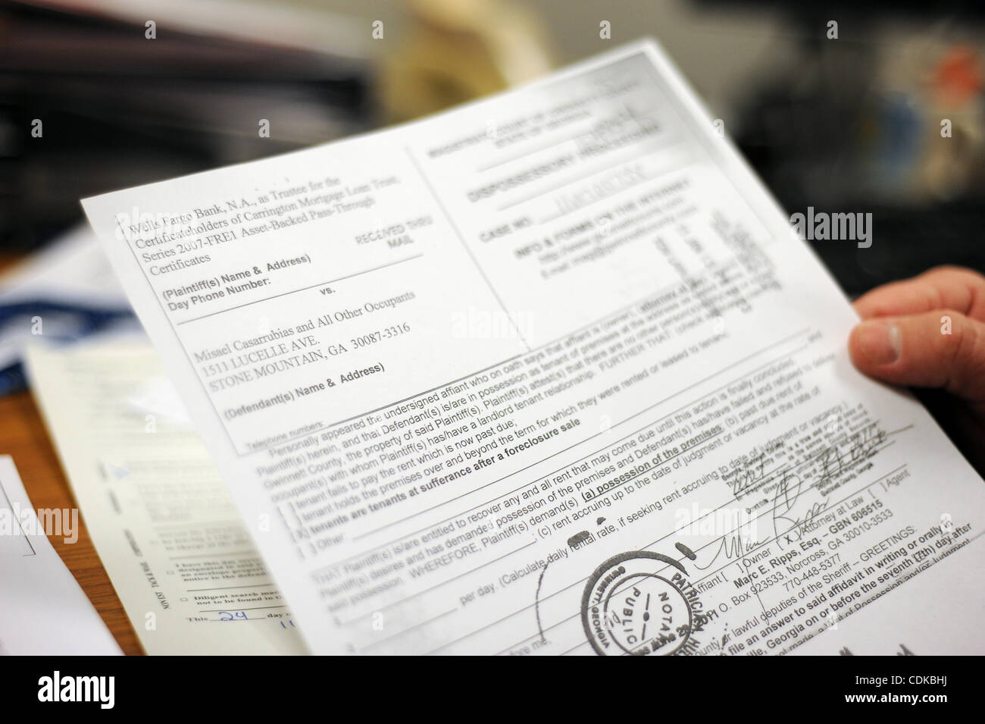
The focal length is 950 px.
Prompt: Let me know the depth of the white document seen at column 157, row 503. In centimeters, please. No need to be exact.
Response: I'd say 40 centimeters.

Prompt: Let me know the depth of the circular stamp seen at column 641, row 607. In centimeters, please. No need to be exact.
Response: I'd say 34 centimeters.

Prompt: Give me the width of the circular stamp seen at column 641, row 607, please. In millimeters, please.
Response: About 44 millimeters across.

